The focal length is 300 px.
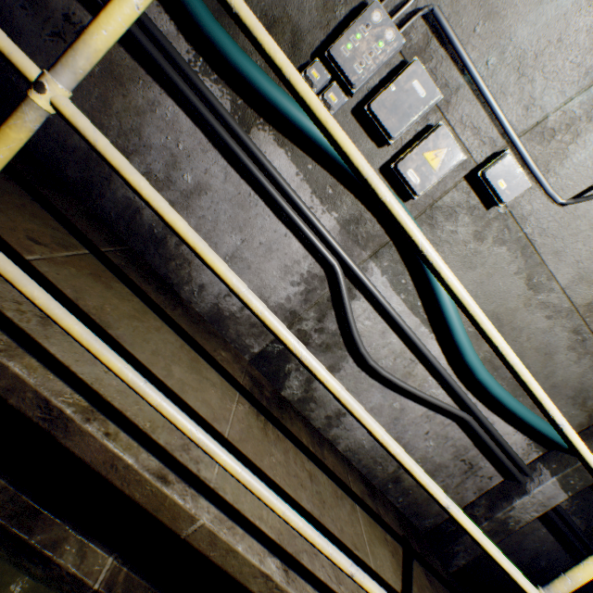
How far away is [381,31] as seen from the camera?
1.77 meters

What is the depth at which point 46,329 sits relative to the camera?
45.2 inches

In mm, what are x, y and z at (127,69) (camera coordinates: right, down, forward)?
(-1101, -1480, 1930)

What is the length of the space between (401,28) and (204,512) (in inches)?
108

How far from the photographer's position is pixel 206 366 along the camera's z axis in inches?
74.2

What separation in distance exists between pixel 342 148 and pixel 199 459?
1342mm

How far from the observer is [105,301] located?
1.54 meters

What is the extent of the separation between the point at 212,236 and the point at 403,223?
1.68m

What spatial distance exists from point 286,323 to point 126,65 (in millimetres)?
2060

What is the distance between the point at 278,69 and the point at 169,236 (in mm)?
1715

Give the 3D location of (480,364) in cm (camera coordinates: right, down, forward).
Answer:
(147, 54, 236)

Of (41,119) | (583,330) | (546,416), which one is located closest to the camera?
(41,119)

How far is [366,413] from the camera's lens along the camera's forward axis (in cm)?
101

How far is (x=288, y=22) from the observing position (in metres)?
1.89

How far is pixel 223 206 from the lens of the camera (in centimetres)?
219

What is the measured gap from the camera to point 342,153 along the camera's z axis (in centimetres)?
83

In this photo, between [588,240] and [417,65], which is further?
[588,240]

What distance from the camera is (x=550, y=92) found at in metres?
1.83

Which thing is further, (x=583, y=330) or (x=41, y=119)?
(x=583, y=330)

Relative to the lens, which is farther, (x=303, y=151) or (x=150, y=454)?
(x=303, y=151)

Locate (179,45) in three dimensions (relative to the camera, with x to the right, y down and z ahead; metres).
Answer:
(-0.76, -1.62, 1.91)

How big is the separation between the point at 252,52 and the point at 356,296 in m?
1.82

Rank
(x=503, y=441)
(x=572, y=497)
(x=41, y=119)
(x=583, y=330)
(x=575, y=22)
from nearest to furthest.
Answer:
1. (x=41, y=119)
2. (x=575, y=22)
3. (x=583, y=330)
4. (x=503, y=441)
5. (x=572, y=497)
